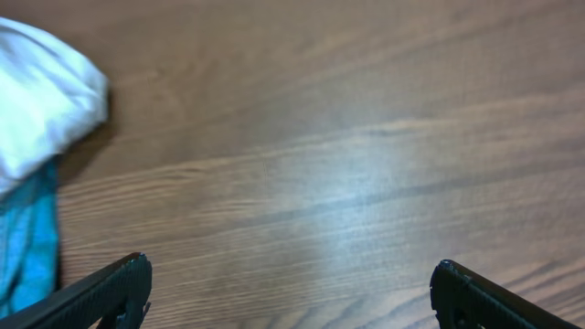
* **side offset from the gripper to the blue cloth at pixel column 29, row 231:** left 25.2 cm
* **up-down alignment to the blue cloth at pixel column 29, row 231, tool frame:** down 10.9 cm
